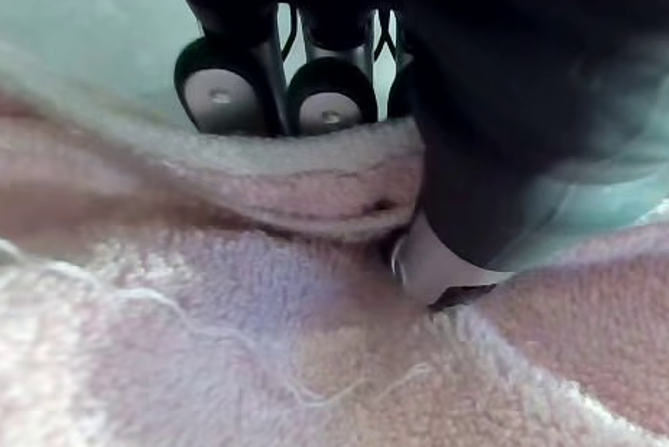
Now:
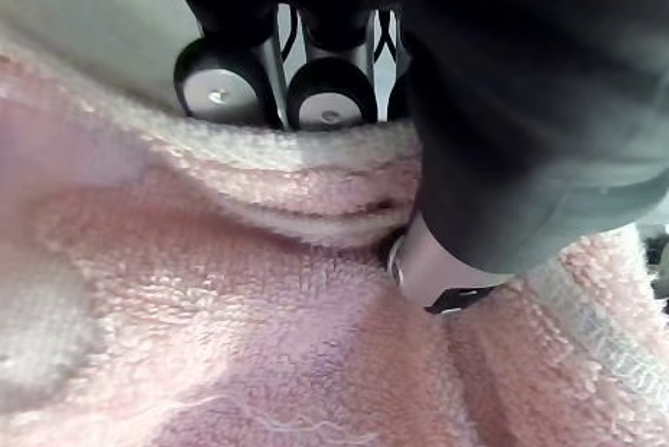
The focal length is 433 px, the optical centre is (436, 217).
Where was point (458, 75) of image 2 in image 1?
on the gripper
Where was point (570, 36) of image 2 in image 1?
on the gripper
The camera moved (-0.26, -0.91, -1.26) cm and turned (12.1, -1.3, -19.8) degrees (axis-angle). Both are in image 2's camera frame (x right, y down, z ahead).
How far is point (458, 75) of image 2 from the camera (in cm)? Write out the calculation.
In image 1: it moves with the camera, so can't triangulate
Depth ≈ 6.1 cm
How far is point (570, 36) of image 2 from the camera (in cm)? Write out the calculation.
In image 1: it moves with the camera, so can't triangulate
Depth ≈ 5.0 cm
